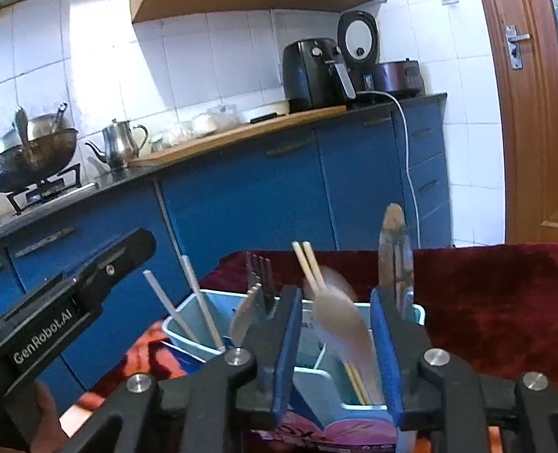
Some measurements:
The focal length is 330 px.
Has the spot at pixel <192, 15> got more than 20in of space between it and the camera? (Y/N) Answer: Y
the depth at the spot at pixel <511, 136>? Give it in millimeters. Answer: 1064
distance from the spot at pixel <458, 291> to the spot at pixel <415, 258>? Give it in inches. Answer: 4
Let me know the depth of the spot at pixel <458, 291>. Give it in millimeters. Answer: 351
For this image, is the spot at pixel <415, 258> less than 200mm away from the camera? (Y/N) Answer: N
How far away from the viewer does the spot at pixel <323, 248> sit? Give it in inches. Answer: 40
